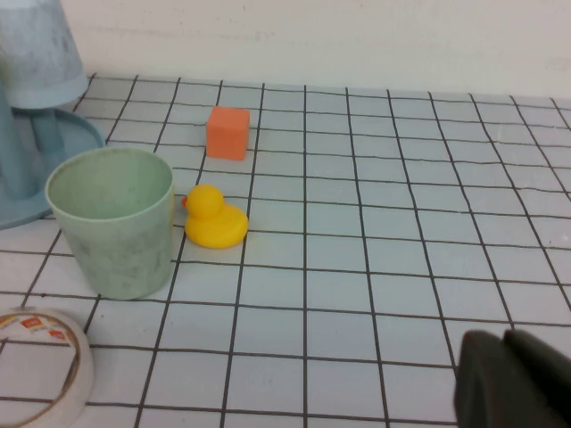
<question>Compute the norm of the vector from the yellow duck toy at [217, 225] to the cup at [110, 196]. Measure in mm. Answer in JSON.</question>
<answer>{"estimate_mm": 80}</answer>
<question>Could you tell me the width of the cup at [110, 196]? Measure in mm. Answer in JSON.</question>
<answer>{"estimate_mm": 68}</answer>
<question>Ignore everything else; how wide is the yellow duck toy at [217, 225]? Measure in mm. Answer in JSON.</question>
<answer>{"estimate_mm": 52}</answer>
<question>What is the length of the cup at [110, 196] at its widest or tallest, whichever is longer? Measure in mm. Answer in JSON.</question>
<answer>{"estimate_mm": 102}</answer>
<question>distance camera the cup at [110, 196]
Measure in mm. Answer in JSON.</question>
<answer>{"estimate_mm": 385}</answer>
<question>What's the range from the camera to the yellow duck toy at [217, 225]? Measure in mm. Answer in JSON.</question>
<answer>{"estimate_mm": 410}</answer>
